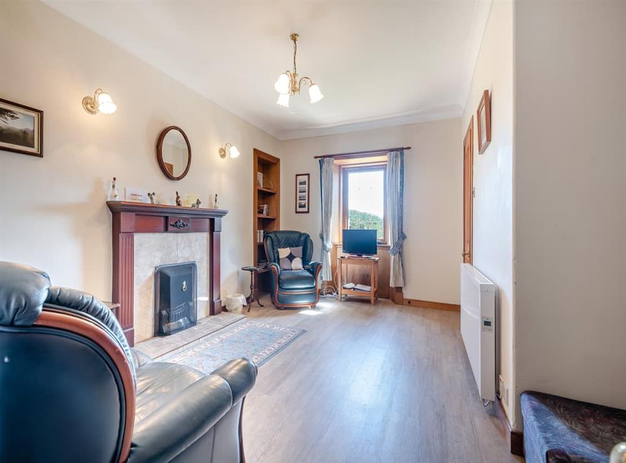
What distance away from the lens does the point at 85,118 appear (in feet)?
7.76

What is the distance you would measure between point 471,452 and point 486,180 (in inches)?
73.3

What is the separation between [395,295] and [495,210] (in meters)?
2.79

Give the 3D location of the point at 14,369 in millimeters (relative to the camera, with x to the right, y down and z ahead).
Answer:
(-687, 316, 629)

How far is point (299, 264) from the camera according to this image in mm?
4590

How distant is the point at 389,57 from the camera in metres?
2.82

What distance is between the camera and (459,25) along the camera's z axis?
2.36 metres

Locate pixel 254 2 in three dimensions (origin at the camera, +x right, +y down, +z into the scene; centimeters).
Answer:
(-46, -178, 213)

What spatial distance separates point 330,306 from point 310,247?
1.09 meters

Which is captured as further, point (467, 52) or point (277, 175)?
point (277, 175)

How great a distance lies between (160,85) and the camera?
10.00 feet

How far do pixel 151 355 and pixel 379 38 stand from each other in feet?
11.8

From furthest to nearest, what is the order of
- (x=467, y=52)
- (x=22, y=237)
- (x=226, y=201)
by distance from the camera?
(x=226, y=201)
(x=467, y=52)
(x=22, y=237)

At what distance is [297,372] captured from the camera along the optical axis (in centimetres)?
230

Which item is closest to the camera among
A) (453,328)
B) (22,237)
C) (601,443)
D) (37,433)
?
(37,433)

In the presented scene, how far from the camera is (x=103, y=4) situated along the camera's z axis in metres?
2.15

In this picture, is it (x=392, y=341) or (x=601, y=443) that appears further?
(x=392, y=341)

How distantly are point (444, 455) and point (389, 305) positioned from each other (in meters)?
2.94

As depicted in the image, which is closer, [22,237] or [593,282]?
[593,282]

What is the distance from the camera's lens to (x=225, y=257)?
13.2 feet

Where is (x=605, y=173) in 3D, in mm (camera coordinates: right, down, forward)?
(1408, -277, 1317)

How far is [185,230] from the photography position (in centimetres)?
328

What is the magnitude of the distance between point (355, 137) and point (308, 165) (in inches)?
38.4
